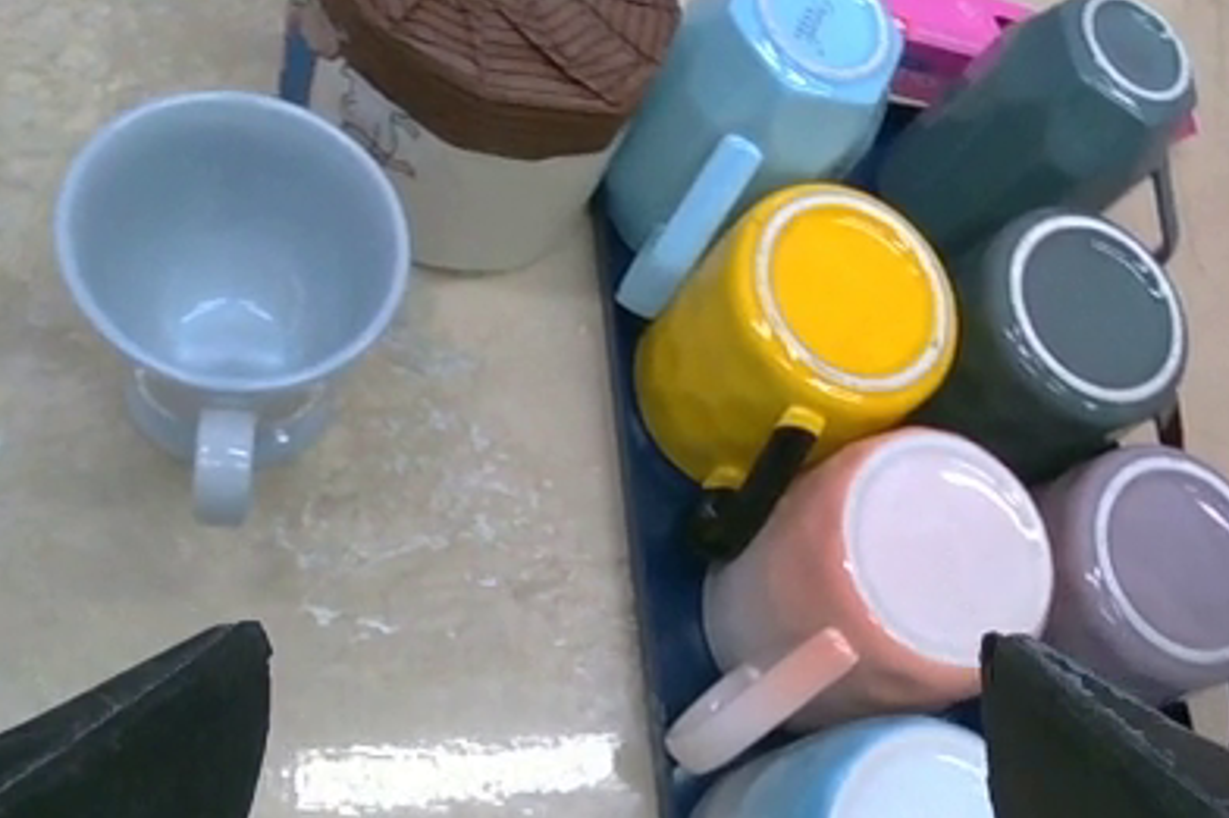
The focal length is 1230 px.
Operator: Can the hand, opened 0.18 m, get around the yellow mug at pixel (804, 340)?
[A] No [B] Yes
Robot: B
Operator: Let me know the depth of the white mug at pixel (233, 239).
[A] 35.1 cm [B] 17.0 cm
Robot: A
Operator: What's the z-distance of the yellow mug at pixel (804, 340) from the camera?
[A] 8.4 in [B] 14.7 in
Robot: B
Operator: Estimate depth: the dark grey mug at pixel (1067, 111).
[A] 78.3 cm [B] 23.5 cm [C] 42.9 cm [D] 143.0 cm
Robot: C
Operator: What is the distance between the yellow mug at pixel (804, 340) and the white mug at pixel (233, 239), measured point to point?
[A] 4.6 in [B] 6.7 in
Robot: B
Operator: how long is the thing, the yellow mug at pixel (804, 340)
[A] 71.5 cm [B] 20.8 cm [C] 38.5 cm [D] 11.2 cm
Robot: D
